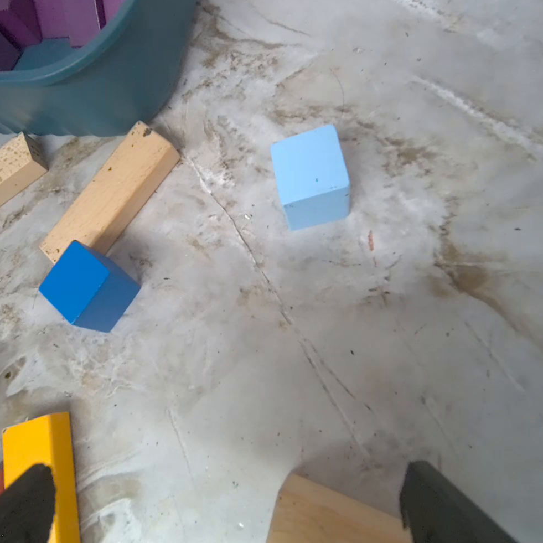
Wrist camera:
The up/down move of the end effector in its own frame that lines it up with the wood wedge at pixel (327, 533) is 4 centimetres down.
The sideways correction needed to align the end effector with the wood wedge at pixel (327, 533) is 3 centimetres to the right.
